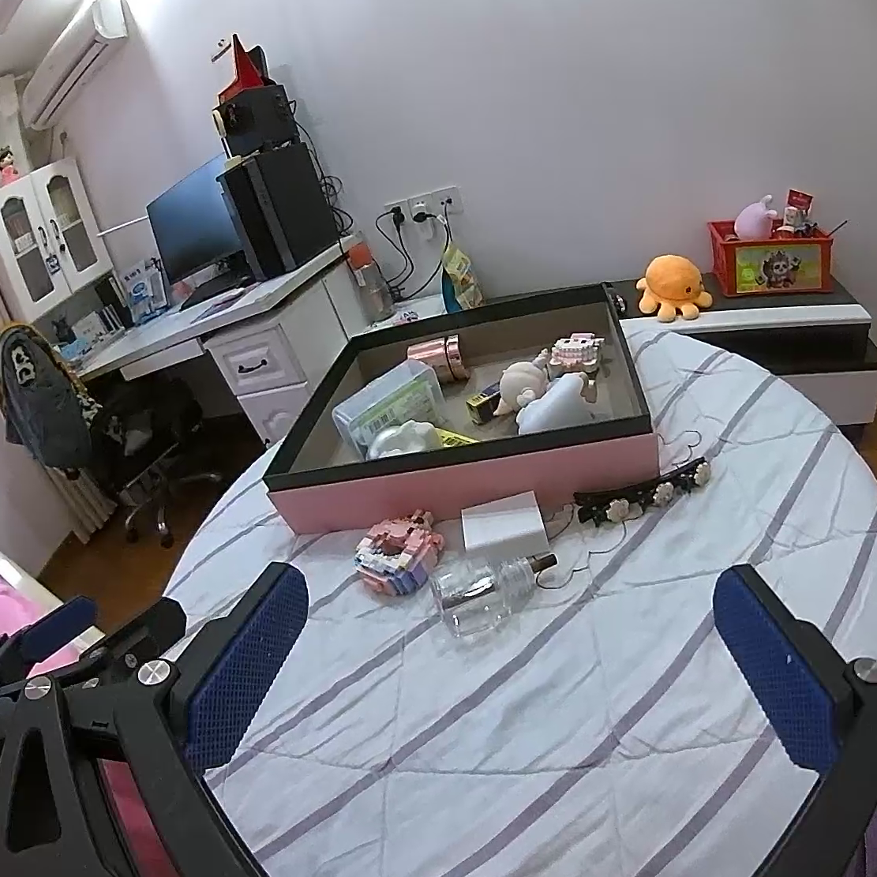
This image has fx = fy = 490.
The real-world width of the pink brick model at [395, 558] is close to 2.4 inches.
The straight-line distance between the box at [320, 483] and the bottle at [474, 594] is 5.5 inches.
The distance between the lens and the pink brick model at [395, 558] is 11.5 inches.
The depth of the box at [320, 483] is 12.9 inches.
